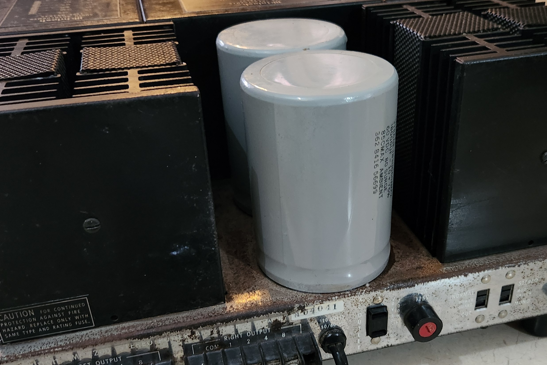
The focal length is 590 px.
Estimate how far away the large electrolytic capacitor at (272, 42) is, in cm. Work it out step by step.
Edge pixels: (337, 24), (235, 203)
True size ≈ 13.3 cm
Size in pixels = sqrt((337 - 235)^2 + (203 - 24)^2) = 206 px
Distance from the camera = focal length * true size / size in pixels = 590 * 13.3 / 206 = 38.1 cm
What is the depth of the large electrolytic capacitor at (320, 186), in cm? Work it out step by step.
Edge pixels: (318, 50), (318, 292)
True size ≈ 13.0 cm
Size in pixels = 292 - 50 = 242 px
Distance from the camera = focal length * true size / size in pixels = 590 * 13.0 / 242 = 31.7 cm
